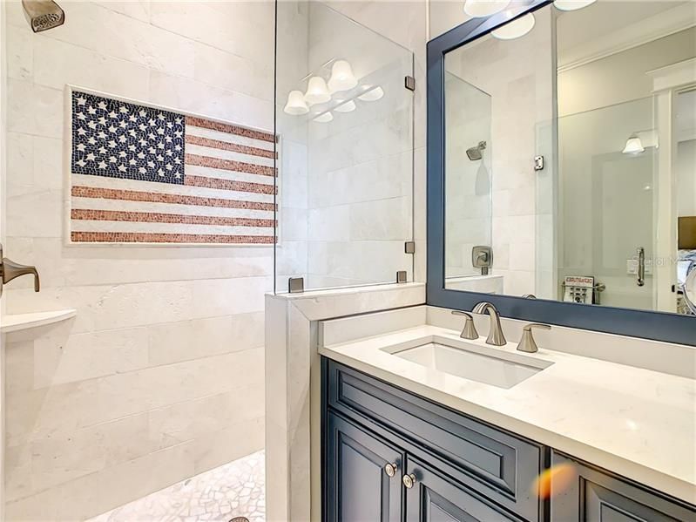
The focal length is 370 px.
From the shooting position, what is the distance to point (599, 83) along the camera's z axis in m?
1.24

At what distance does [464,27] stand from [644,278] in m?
1.17

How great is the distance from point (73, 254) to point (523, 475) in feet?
6.08

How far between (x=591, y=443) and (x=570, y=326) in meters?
0.64

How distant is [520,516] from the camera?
2.53 feet

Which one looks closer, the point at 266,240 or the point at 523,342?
the point at 523,342

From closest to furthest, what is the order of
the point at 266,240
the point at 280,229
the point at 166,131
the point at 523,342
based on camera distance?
the point at 523,342
the point at 280,229
the point at 166,131
the point at 266,240

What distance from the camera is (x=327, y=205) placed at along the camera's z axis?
167cm

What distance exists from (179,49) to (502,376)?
213 cm

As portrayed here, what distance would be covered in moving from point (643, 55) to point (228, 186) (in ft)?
6.09

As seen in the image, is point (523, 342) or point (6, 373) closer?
point (523, 342)

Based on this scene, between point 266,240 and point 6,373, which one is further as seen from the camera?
point 266,240

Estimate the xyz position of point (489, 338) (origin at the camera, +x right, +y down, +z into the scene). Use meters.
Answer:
(0.51, 0.28, 1.32)

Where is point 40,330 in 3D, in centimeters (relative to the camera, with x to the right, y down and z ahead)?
(-130, 30, 156)

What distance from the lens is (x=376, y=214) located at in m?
1.79

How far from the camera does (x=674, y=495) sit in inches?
22.9

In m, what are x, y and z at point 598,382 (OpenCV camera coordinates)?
(0.66, 0.32, 0.96)

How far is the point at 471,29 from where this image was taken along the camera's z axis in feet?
4.95

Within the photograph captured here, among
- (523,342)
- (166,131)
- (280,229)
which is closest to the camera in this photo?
(523,342)

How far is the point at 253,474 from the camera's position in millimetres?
2003

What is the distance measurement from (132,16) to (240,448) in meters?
2.33

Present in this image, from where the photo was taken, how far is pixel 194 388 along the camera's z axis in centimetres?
198

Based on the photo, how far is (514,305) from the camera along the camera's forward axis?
138 cm
